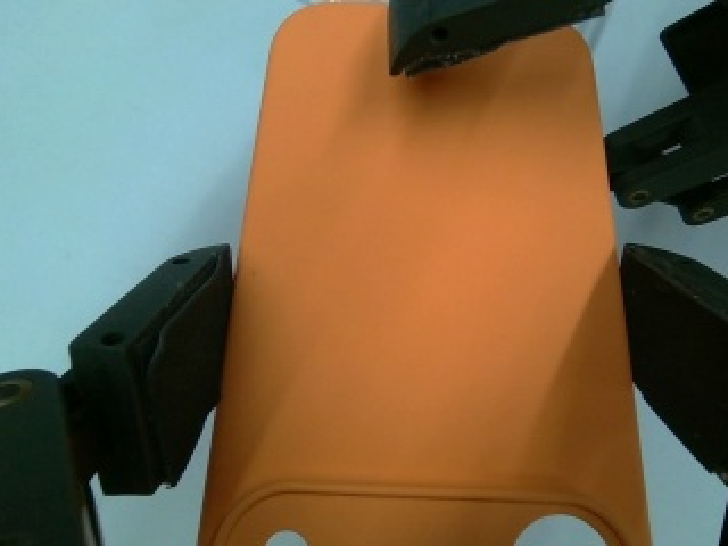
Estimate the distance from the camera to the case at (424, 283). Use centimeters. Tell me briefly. It's roughly 8.6 centimeters from the lens.
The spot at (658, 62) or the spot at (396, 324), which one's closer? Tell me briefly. The spot at (396, 324) is in front.
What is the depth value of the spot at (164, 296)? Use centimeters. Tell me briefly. Looks like 7.5 centimeters.
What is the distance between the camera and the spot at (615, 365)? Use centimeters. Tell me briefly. The depth is 8.0 centimeters.
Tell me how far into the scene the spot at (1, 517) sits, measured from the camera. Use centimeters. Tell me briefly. Close to 4.7 centimeters.
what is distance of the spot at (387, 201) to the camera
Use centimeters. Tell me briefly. About 9.2 centimeters from the camera.
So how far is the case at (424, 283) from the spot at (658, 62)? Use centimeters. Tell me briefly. It comes to 23.9 centimeters.
